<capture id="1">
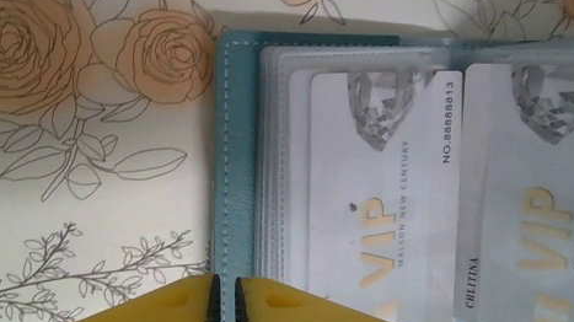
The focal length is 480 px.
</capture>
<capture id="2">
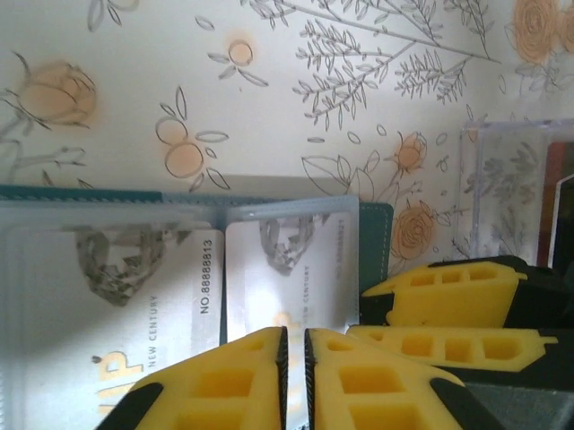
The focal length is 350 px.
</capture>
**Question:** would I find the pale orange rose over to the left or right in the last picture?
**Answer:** right

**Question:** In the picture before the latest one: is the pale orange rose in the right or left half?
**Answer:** left

